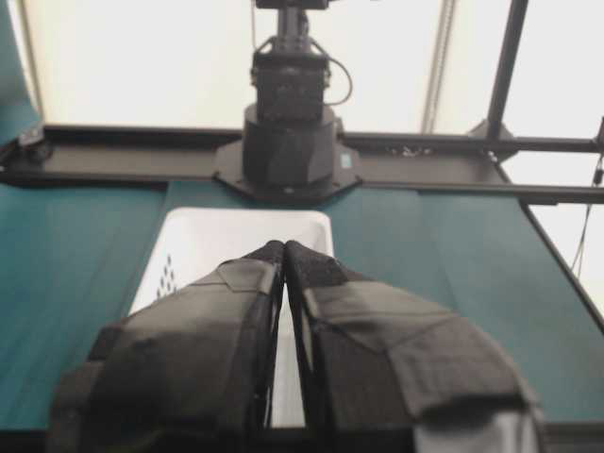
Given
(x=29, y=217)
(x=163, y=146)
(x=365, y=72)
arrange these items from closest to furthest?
(x=29, y=217)
(x=163, y=146)
(x=365, y=72)

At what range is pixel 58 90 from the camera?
142.6cm

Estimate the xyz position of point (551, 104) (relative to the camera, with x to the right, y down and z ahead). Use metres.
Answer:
(0.554, -0.252, 1.274)

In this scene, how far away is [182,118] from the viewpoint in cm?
144.0

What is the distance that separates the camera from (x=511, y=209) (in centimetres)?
77.4

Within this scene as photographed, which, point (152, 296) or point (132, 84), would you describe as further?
point (132, 84)

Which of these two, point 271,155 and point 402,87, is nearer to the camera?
point 271,155

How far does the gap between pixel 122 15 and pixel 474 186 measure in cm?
90.4

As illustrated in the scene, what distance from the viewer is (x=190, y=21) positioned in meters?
1.32

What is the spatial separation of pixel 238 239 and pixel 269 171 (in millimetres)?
258

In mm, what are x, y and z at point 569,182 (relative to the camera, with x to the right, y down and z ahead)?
(432, -62, 929)

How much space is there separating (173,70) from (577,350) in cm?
109.3

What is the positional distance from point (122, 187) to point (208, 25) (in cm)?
64.0

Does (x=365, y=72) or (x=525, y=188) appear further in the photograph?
(x=365, y=72)

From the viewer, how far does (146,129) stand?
93.2cm

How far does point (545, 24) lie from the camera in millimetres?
1216

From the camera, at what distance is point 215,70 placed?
137.7 cm

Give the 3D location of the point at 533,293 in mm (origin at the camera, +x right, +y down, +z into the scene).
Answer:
(253, 73, 626)

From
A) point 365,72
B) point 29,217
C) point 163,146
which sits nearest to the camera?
point 29,217

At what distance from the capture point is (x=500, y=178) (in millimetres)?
846

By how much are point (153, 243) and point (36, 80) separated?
0.92 meters

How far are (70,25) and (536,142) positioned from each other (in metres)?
1.02

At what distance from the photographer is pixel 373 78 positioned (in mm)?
1340
